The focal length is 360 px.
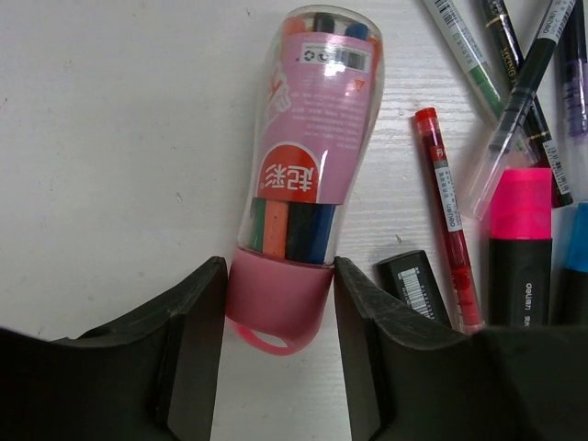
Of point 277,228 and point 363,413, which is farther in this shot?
point 277,228

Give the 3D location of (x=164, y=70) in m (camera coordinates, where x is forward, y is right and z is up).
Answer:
(0.168, -0.062, 0.073)

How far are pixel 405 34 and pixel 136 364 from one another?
178 millimetres

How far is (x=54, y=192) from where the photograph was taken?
0.167 m

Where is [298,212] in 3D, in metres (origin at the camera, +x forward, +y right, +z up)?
(0.127, 0.001, 0.005)

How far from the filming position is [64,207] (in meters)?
0.168

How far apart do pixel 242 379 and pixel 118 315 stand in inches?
2.62

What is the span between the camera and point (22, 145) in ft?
0.546

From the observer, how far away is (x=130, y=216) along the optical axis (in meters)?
0.169

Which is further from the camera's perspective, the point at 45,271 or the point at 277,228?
the point at 45,271

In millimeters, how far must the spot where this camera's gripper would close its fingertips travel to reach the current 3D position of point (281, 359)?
54

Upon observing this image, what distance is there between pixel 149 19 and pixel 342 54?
10.4 centimetres

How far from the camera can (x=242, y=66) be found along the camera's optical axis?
169mm

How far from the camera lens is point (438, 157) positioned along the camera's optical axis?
16.6cm

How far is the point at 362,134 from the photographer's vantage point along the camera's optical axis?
13.1cm

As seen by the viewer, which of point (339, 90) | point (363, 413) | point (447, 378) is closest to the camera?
point (447, 378)

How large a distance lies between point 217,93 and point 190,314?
11.7 centimetres

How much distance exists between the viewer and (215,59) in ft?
0.553

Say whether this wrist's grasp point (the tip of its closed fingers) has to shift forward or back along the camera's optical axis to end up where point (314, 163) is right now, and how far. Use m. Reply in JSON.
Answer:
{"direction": "back", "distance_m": 0.024}

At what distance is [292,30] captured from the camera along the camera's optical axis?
0.405ft

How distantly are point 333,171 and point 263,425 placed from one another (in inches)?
5.05

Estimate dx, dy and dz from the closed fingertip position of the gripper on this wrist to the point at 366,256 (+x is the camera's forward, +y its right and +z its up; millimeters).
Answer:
(23, 39, 1)

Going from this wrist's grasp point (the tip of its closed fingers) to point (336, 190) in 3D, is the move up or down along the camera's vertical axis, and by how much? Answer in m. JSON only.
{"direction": "up", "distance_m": 0.029}

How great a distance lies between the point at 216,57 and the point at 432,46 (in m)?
0.103

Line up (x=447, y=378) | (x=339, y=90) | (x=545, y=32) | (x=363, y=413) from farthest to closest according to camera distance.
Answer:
1. (x=545, y=32)
2. (x=339, y=90)
3. (x=363, y=413)
4. (x=447, y=378)

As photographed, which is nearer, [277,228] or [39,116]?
[277,228]

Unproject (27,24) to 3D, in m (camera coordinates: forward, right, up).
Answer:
(0.166, -0.125, 0.093)
